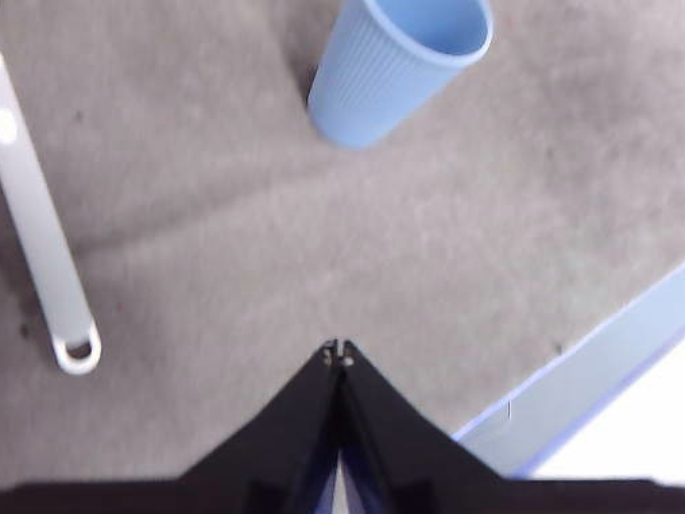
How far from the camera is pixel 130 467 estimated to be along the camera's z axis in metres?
0.280

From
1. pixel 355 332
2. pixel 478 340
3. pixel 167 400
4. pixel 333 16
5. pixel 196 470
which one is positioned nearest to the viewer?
pixel 196 470

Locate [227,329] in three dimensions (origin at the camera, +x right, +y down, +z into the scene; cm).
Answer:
(-6.1, 3.8, 32.3)

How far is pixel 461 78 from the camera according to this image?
480 mm

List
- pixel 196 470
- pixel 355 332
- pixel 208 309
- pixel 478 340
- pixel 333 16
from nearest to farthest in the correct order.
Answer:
1. pixel 196 470
2. pixel 208 309
3. pixel 355 332
4. pixel 478 340
5. pixel 333 16

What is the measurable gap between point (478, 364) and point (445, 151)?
155 millimetres

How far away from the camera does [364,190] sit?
397mm

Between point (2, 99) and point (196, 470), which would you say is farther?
point (2, 99)

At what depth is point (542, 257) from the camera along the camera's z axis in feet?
1.453

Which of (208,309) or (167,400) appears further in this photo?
(208,309)

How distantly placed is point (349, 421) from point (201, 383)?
0.219 meters

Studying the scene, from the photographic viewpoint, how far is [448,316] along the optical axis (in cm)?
38.7

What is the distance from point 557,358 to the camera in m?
0.413

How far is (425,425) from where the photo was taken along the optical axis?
94mm

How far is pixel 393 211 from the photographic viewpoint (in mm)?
401

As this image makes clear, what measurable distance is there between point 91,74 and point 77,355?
162 mm

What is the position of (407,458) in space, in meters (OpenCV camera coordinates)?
(0.009, 0.027, 0.085)

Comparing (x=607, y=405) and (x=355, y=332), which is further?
(x=607, y=405)

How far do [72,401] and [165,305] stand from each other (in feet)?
0.202

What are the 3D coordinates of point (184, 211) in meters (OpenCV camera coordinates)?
(-0.088, -0.025, 0.338)

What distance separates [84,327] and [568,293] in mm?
320

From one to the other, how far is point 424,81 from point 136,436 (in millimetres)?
224

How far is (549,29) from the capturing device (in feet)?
1.824
